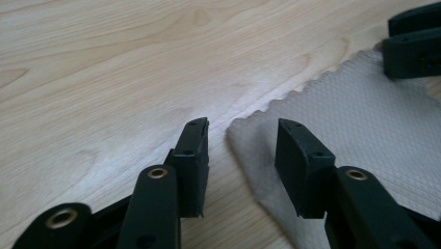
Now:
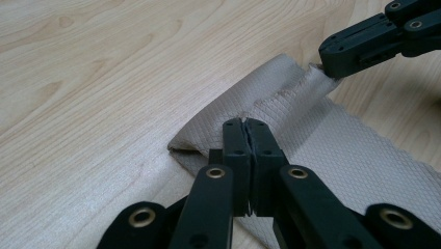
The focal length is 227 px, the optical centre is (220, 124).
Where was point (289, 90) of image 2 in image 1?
moved
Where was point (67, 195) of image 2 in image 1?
out of view
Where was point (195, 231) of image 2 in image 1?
on the gripper
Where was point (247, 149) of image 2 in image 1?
on the gripper
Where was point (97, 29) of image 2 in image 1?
[238, 35]
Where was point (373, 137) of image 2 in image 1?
out of view
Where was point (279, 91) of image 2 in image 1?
moved
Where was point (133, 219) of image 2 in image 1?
on the gripper
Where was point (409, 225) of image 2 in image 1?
on the gripper
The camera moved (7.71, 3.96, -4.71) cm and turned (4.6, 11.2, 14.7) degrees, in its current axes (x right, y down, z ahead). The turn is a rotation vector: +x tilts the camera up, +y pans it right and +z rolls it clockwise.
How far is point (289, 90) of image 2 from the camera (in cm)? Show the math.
In image 1: it moved, so can't triangulate
Depth by eye ≈ 12.8 cm
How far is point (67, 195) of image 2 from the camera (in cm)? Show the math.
In image 1: out of view, so can't triangulate
Depth by eye ≈ 12.6 cm
